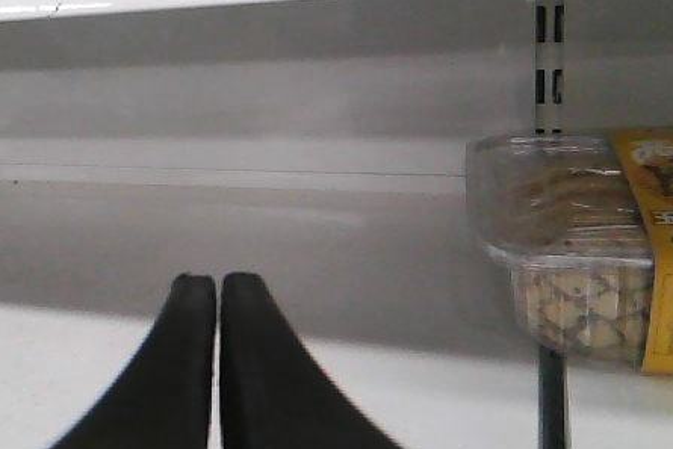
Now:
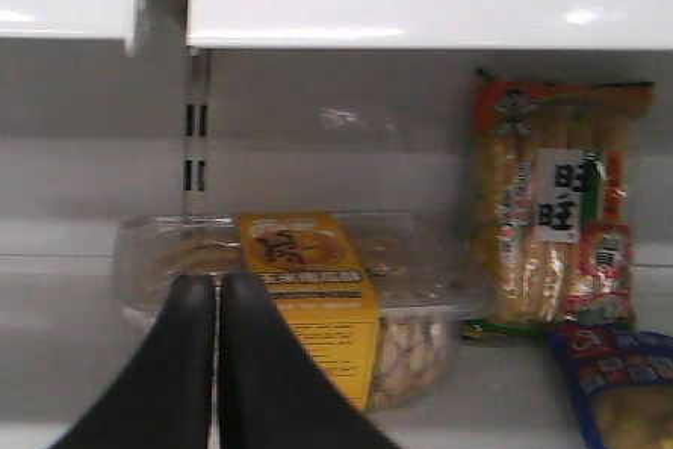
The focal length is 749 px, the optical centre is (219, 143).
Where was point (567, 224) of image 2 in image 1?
out of view
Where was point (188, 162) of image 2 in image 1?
[540, 72]
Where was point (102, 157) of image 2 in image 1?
[437, 74]
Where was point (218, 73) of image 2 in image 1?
out of view
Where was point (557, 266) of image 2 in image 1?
out of view
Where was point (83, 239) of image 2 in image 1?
[421, 159]
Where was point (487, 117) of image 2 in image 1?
out of view
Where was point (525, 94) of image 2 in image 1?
out of view
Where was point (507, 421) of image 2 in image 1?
out of view
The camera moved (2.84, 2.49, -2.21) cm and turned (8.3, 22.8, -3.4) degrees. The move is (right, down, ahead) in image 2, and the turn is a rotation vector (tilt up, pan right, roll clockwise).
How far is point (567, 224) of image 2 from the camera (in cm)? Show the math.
Same point in image 1: out of view, so can't triangulate
Depth ≈ 56.8 cm
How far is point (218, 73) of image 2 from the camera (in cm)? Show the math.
Same point in image 1: out of view, so can't triangulate
Depth ≈ 62.0 cm
